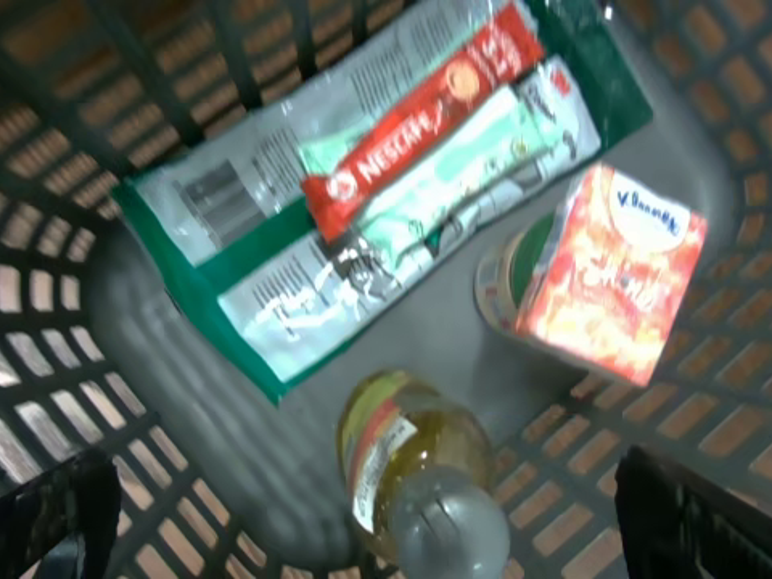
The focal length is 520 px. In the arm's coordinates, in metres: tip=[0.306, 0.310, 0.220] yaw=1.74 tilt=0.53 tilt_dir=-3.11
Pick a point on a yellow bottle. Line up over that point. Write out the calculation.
Yellow bottle: pixel (414, 449)
Spot straight below the gripper: (339, 376)
Error right in the picture ≈ 0.020 m
Error up in the picture ≈ -0.012 m
Picture right, in the arm's axes = (cos(yaw), sin(yaw)) = (cos(1.74), sin(1.74)) = (-0.168, 0.986)
Picture up, in the arm's axes = (-sin(yaw), cos(yaw)) = (-0.986, -0.168)
Move = error right × picture right + error up × picture up = 0.020 × (-0.168, 0.986) + (-0.012) × (-0.986, -0.168) = (0.008, 0.022) m
Target = tip + move = (0.306, 0.310) + (0.008, 0.022) = (0.314, 0.332) m
Distance to move = √(0.008² + 0.022²) = 0.023 m
Already lined up (within 0.02 m)? 0.023 ≥ 0.02, so no
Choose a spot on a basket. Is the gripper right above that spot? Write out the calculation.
Basket: pixel (28, 97)
Spot straight below the gripper: (339, 376)
Error right in the picture ≈ -0.110 m
Error up in the picture ≈ 0.104 m
Picture right, in the arm's axes = (cos(yaw), sin(yaw)) = (cos(1.74), sin(1.74)) = (-0.168, 0.986)
Picture up, in the arm's axes = (-sin(yaw), cos(yaw)) = (-0.986, -0.168)
Move = error right × picture right + error up × picture up = -0.110 × (-0.168, 0.986) + 0.104 × (-0.986, -0.168) = (-0.084, -0.126) m
Target = tip + move = (0.306, 0.310) + (-0.084, -0.126) = (0.222, 0.184) m
Distance to move = √((-0.084)² + (-0.126)²) = 0.151 m
Lined up (within 0.02 m)? 0.151 ≥ 0.02, so no
